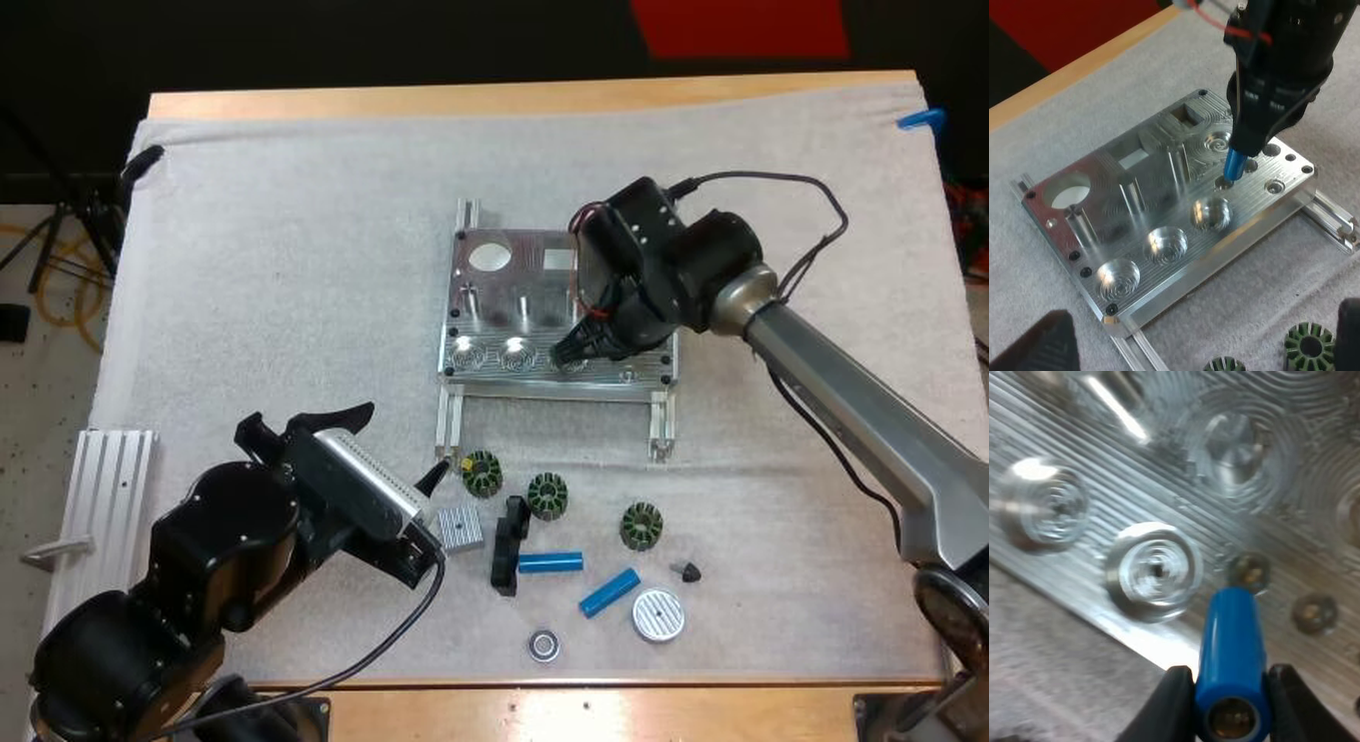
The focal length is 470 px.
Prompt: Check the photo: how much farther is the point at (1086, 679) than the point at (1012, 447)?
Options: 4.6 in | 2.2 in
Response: 2.2 in

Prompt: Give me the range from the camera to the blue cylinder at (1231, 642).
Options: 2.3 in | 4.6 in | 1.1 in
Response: 4.6 in

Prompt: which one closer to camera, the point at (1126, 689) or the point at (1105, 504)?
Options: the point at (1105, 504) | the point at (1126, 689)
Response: the point at (1105, 504)

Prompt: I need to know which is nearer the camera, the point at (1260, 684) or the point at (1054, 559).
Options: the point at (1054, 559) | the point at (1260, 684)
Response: the point at (1260, 684)

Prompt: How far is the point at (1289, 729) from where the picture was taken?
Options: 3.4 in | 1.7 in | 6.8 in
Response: 3.4 in

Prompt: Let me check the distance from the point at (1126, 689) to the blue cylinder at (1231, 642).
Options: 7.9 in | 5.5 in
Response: 5.5 in

